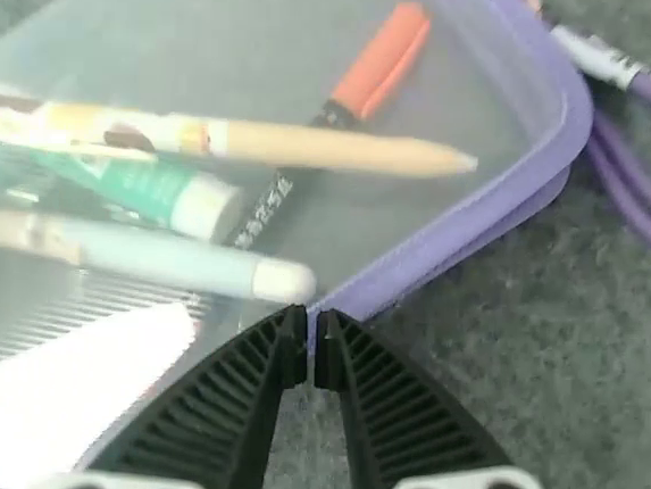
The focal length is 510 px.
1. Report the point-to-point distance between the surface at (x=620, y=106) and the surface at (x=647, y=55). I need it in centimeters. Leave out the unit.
2.1
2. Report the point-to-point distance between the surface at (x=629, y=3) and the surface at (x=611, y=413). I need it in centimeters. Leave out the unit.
13.2
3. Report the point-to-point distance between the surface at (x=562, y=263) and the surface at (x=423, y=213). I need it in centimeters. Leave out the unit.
4.4
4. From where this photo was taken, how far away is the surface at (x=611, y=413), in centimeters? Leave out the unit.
14.1
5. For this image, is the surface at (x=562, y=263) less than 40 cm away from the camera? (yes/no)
yes
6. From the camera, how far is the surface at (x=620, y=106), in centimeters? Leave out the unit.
15.9
